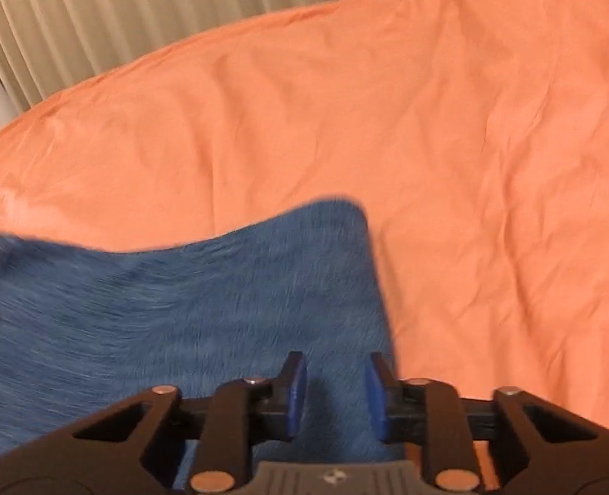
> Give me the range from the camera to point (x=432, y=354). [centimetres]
Point (x=432, y=354) lies at roughly 18.4 cm from the camera.
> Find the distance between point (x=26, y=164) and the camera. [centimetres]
The camera sees point (x=26, y=164) at a depth of 56.3 cm.
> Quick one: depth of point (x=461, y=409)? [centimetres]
Point (x=461, y=409) is at a depth of 7.9 cm.
